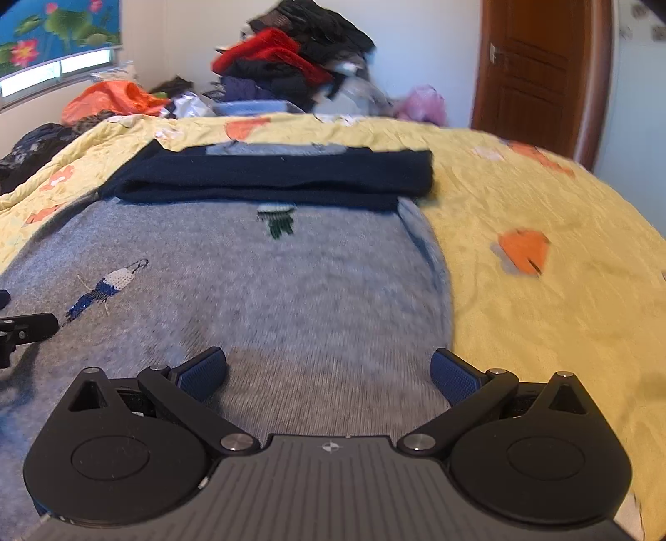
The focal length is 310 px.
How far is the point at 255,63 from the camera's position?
1.292m

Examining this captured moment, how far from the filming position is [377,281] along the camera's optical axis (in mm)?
185

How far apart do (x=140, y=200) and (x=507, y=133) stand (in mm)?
2300

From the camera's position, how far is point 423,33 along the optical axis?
1535mm

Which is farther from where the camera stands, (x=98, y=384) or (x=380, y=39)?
(x=380, y=39)

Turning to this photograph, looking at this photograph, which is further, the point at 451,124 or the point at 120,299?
the point at 451,124

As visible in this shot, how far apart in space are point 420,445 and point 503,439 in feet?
0.061

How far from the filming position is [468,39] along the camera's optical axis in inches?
57.65

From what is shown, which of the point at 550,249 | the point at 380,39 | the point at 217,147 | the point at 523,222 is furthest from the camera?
the point at 380,39

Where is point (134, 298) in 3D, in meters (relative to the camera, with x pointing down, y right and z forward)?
(0.013, -0.125, 0.170)

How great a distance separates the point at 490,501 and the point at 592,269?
0.269 meters

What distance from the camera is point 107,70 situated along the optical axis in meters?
1.503

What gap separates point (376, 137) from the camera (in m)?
0.450

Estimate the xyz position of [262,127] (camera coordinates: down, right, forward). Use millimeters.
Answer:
(-271, -119, 500)

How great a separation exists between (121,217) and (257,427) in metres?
0.258

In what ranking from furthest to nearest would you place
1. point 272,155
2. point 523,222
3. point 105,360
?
1. point 272,155
2. point 523,222
3. point 105,360

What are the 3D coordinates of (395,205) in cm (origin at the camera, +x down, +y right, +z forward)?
(-6.2, 5.7, 25.5)

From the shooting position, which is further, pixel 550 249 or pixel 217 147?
pixel 217 147

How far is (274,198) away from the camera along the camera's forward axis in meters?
0.270

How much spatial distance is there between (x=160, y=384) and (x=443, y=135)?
0.583 metres

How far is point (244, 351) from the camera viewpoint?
14.3cm

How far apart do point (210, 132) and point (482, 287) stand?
50.6 centimetres

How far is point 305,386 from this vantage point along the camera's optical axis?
12.9 cm
